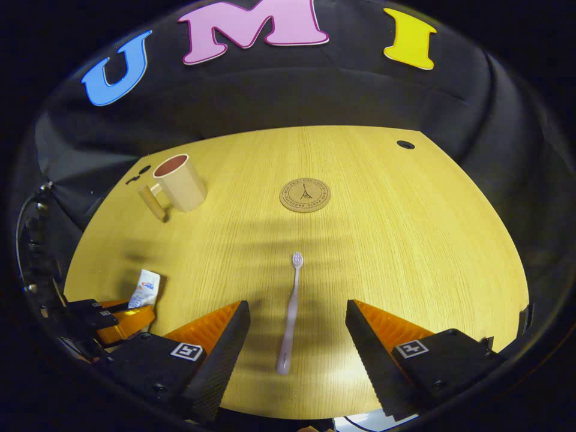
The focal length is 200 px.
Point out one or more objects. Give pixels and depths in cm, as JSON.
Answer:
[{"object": "pale pink toothbrush", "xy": [290, 312], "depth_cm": 19.9}, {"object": "toothpaste tube", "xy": [145, 289], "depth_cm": 21.0}, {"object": "cup", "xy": [181, 182], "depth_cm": 29.6}, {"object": "round cork coaster", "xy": [304, 195], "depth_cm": 33.4}]

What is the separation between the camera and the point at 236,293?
0.739 ft

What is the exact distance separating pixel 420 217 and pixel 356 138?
334 millimetres

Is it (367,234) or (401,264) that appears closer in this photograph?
(401,264)

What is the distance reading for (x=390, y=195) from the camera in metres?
0.318

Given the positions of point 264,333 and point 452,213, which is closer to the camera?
point 264,333

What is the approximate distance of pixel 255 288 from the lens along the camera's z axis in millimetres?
229

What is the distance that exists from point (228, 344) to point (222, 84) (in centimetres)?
59.5

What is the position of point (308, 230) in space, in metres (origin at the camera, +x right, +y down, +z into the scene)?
(0.030, 0.024, 0.285)

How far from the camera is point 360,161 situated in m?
0.402

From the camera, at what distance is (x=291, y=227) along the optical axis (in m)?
0.291

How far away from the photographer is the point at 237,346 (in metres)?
0.097

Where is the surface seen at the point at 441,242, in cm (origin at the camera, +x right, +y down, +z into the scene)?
(24.9, 4.7, 23.7)

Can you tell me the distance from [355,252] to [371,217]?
0.253ft

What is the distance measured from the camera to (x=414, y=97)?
0.392 metres

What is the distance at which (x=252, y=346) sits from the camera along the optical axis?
0.570 feet

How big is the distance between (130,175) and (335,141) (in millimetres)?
714

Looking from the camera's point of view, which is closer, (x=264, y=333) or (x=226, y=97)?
(x=264, y=333)
